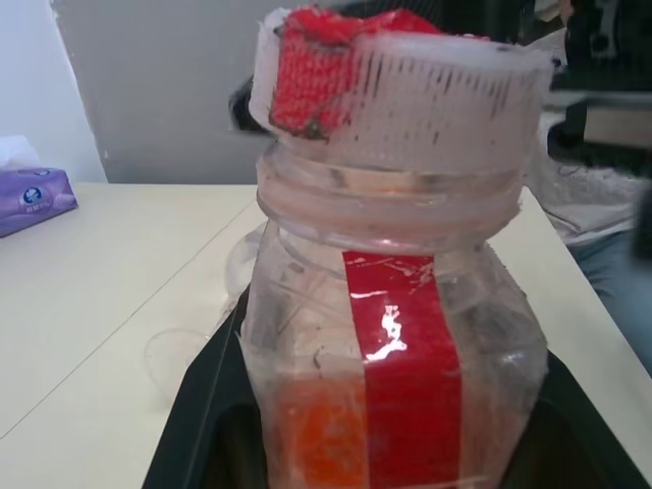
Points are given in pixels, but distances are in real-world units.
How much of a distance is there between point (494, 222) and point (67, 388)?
0.315m

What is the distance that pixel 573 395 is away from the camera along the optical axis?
0.063m

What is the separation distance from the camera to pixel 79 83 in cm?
73.8

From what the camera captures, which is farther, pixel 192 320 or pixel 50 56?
pixel 50 56

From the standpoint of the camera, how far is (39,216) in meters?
0.555

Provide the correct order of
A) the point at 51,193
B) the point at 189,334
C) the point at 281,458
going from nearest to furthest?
1. the point at 281,458
2. the point at 189,334
3. the point at 51,193

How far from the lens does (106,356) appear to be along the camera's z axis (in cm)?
30.6

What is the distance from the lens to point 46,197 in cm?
56.0

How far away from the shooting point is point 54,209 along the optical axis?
0.574m

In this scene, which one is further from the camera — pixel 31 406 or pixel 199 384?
pixel 31 406

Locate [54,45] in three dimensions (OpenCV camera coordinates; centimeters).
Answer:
(-47.9, -35.7, 69.9)

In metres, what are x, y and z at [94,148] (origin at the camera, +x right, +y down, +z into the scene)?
(-0.457, -0.196, 0.785)

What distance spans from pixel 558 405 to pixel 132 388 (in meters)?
0.281

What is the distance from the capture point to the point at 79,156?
2.475 ft

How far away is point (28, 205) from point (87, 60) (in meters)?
0.333

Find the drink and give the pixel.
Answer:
[321,437]

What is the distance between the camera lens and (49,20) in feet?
2.258

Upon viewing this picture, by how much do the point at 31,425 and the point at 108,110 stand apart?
661 mm
